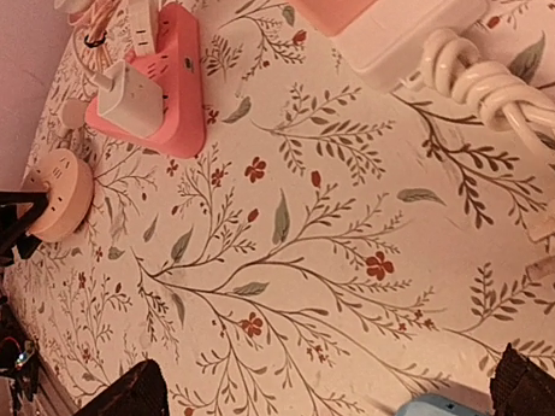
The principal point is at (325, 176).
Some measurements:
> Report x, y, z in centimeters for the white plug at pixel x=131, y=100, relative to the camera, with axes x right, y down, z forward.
[-12.8, -5.0, 24.8]
